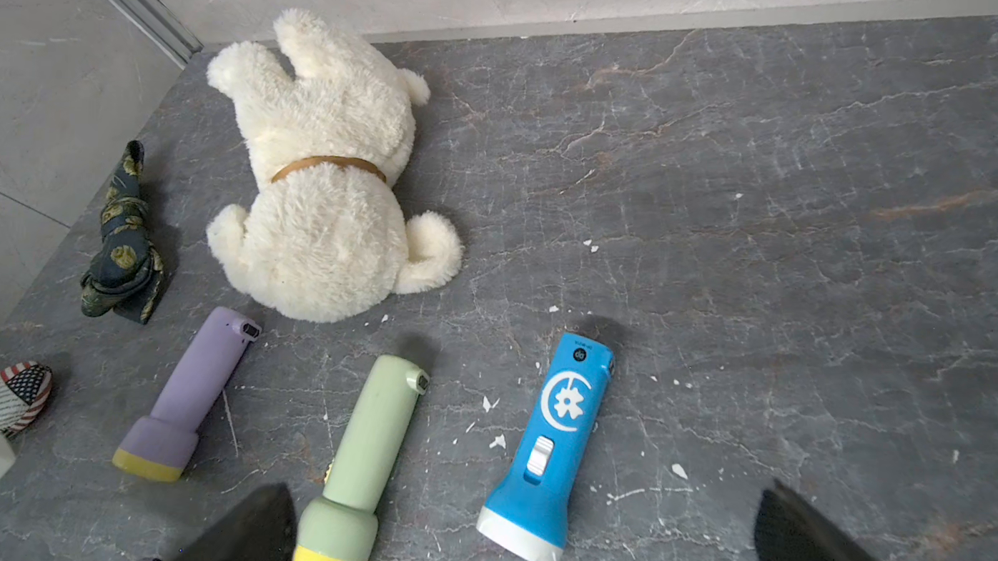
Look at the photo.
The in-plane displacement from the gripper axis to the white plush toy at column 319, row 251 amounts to 14.2 centimetres left and 6.4 centimetres down.
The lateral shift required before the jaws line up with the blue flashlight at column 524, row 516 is 0.5 centimetres left.
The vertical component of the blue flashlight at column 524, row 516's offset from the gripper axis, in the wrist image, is 14.4 centimetres down.
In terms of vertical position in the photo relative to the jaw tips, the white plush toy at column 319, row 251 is further up.
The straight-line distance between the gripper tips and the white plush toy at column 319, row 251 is 26.6 centimetres.
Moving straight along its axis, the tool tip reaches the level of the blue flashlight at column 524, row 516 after 9.8 centimetres.
